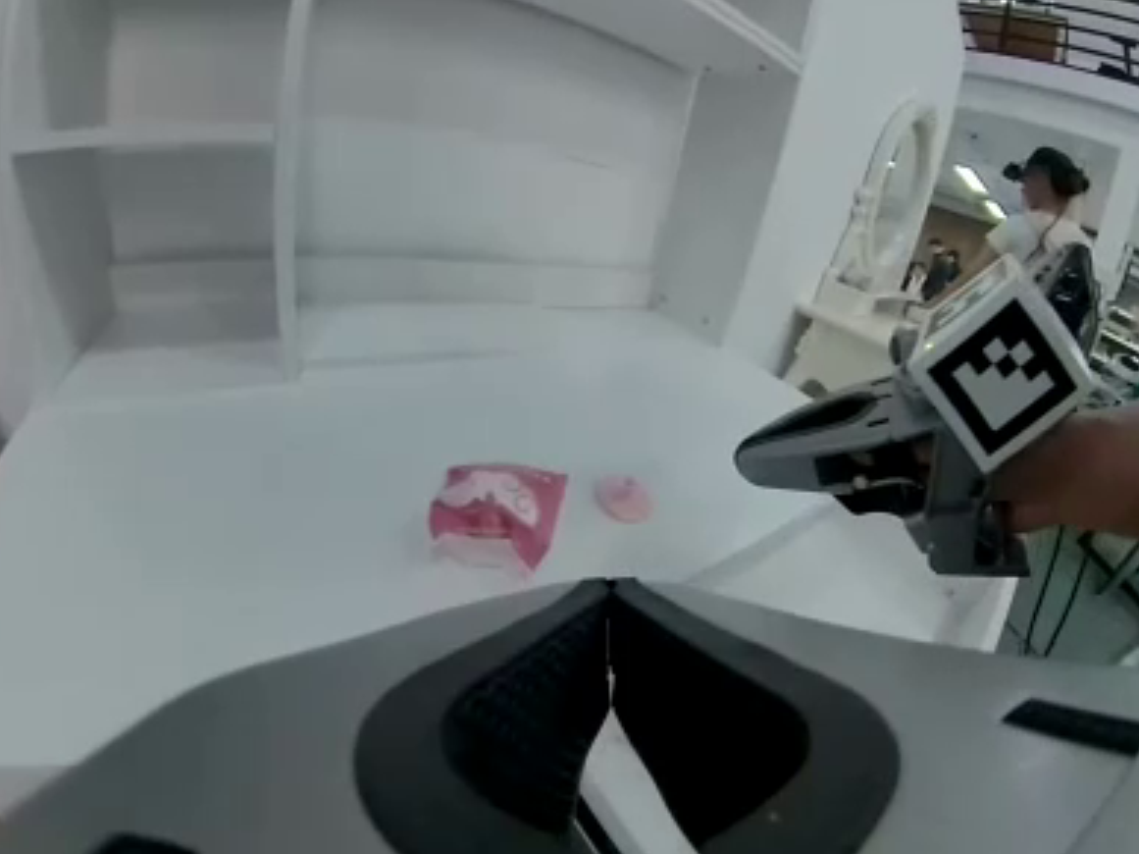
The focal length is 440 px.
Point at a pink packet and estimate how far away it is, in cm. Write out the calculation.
Position in the image: (495, 513)
Edges: (431, 502), (558, 527)
Size in the image = √((558 - 431)² + (527 - 502)²) = 129 px
Actual size ≈ 9.1 cm
Depth = focal length · actual size / size in the image = 440 · 9.1 / 129 = 31.0 cm
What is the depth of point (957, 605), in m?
0.47
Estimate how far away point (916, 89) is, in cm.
134.9
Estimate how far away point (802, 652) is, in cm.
6.3
